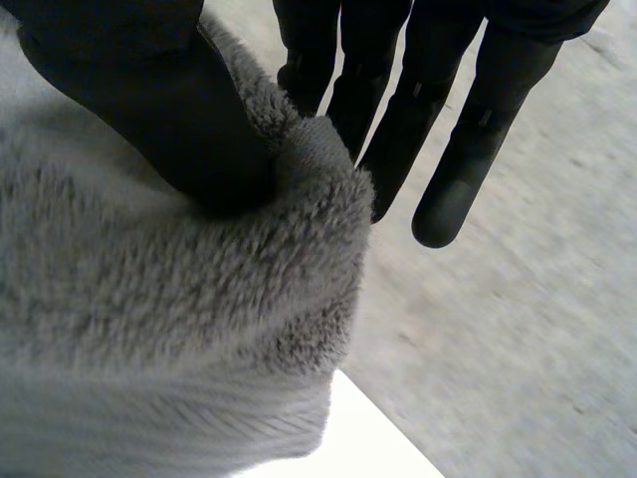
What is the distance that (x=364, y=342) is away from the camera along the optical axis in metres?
0.600

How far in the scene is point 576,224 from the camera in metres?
0.523

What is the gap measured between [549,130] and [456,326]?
297 millimetres

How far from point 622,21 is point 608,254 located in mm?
299

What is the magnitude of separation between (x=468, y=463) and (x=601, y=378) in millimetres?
221

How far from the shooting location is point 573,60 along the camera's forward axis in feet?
1.678

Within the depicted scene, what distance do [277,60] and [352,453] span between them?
0.554 m

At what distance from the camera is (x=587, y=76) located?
50.9 centimetres

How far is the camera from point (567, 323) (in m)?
0.533

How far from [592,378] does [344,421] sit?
1.133ft

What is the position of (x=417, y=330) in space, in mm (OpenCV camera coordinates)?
(151, 140, 580)

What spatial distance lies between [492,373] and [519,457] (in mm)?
127

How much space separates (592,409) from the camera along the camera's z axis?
532 millimetres

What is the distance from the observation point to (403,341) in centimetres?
58.6

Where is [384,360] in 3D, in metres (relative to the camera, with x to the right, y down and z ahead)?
(0.105, 0.190, 0.595)

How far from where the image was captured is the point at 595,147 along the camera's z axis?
0.512 m

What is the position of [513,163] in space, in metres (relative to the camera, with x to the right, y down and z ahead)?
(0.272, -0.099, 0.536)

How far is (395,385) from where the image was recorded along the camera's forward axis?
593 mm
